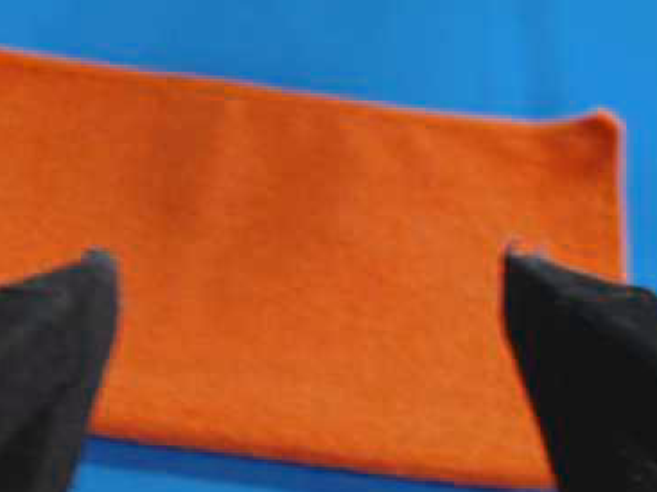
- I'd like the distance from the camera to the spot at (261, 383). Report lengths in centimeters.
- About 37.1 cm.
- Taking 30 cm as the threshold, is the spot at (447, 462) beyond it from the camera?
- Yes.
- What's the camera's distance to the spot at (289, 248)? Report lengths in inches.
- About 15.8 in.
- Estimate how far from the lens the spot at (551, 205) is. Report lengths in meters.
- About 0.431 m.
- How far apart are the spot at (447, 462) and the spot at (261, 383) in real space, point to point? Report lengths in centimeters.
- About 6.4 cm.
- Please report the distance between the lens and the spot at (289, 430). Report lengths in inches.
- About 14.3 in.
